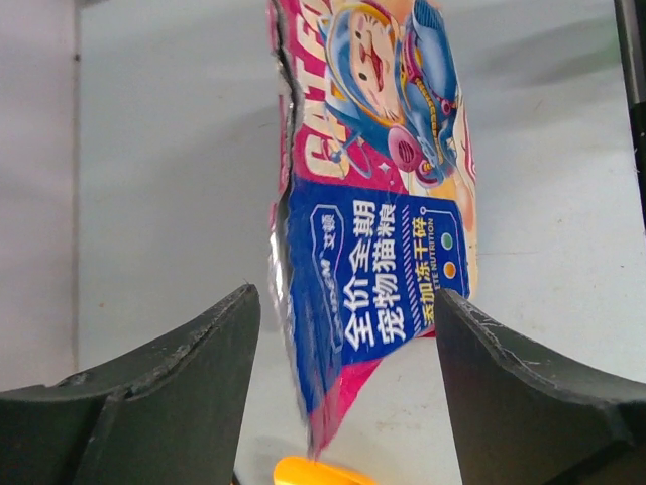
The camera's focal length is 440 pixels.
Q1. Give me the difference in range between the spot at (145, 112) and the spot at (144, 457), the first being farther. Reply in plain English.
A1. Depth-wise, the spot at (145, 112) exceeds the spot at (144, 457) by 55.5 cm.

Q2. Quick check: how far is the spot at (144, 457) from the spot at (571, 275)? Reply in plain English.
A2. Between the spot at (144, 457) and the spot at (571, 275), the distance is 42.8 cm.

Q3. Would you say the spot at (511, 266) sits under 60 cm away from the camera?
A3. yes

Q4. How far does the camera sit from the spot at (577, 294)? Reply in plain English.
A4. From the lens, the spot at (577, 294) is about 40.0 cm away.

